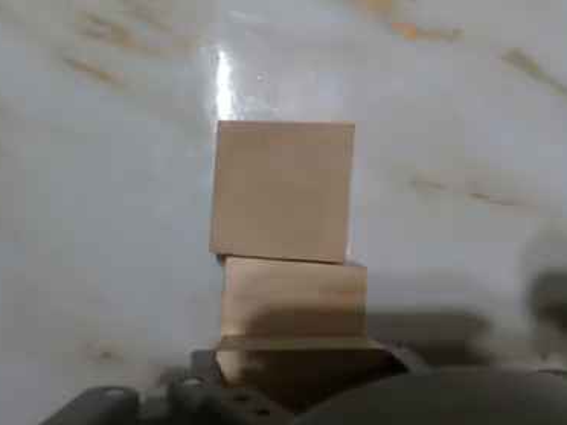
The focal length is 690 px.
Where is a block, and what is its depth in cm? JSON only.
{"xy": [282, 183], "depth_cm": 24.2}
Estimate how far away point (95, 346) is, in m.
0.300
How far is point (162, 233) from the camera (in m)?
0.297
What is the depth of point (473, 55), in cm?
28.3
